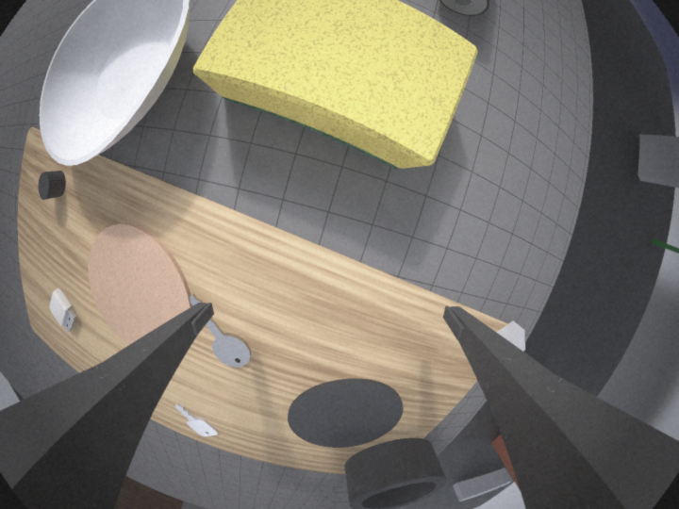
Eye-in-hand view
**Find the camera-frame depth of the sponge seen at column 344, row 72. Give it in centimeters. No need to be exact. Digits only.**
7

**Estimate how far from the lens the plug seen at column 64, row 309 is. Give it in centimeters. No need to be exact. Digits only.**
11

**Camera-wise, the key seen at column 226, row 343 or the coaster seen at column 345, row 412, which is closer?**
key

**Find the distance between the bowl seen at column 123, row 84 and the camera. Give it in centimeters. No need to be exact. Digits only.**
9

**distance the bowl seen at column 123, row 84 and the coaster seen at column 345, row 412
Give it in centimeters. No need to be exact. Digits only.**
27

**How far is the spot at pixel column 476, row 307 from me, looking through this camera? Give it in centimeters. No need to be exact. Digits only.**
15

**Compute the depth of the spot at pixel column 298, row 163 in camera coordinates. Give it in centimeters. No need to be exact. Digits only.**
12

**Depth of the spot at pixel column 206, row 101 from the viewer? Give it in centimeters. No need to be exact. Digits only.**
10

